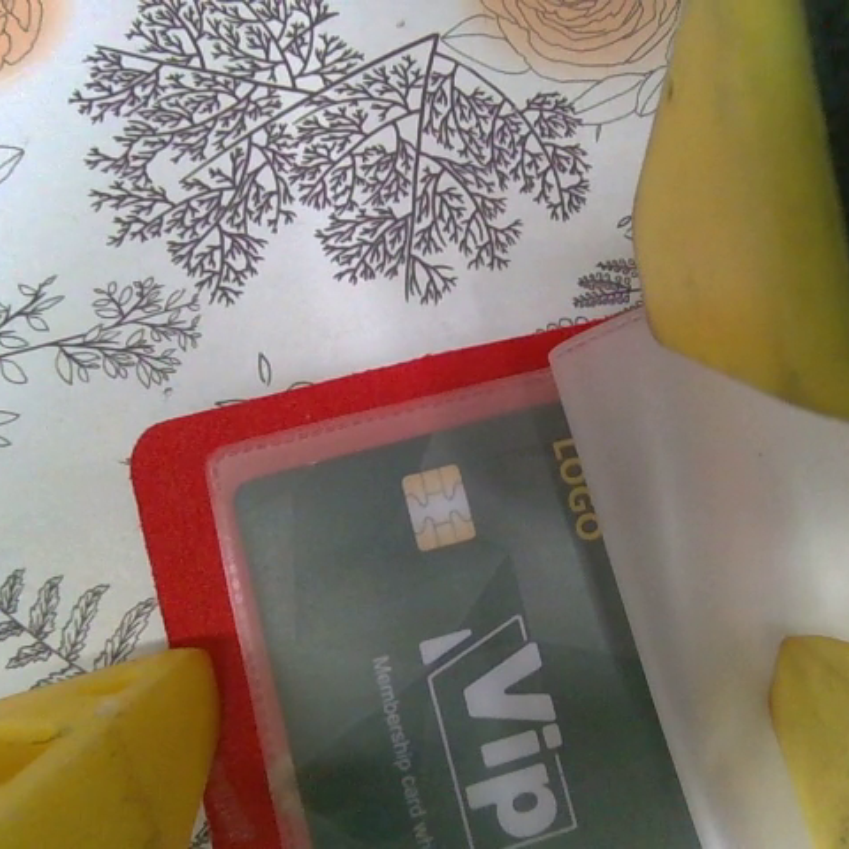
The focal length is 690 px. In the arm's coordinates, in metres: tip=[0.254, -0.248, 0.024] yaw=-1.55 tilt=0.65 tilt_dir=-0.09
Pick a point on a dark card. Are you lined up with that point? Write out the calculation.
Dark card: at (439, 706)
Spot straight below the gripper: (491, 669)
Error right in the image ≈ -0.007 m
Error up in the image ≈ -0.005 m
Image right, in the arm's axes = (cos(yaw), sin(yaw)) = (cos(-1.55), sin(-1.55)) = (0.021, -1.000)
Image up, in the arm's axes = (-sin(yaw), cos(yaw)) = (1.000, 0.021)
Move = error right × image right + error up × image up = -0.007 × (0.021, -1.000) + (-0.005) × (1.000, 0.021) = (-0.005, 0.007) m
New position = tip + move = (0.254, -0.248) + (-0.005, 0.007) = (0.249, -0.241) m
Distance to move = √((-0.005)² + 0.007²) = 0.009 m
Lined up (within 0.02 m)? 0.009 < 0.02, so yes
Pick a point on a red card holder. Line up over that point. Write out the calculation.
Red card holder: at (175, 513)
Spot straight below the gripper: (491, 669)
Error right in the image ≈ -0.047 m
Error up in the image ≈ 0.023 m
Image right, in the arm's axes = (cos(yaw), sin(yaw)) = (cos(-1.55), sin(-1.55)) = (0.021, -1.000)
Image up, in the arm's axes = (-sin(yaw), cos(yaw)) = (1.000, 0.021)
Move = error right × image right + error up × image up = -0.047 × (0.021, -1.000) + 0.023 × (1.000, 0.021) = (0.022, 0.047) m
New position = tip + move = (0.254, -0.248) + (0.022, 0.047) = (0.276, -0.201) m
Distance to move = √(0.022² + 0.047²) = 0.052 m
Already lined up (within 0.02 m)? 0.052 ≥ 0.02, so no
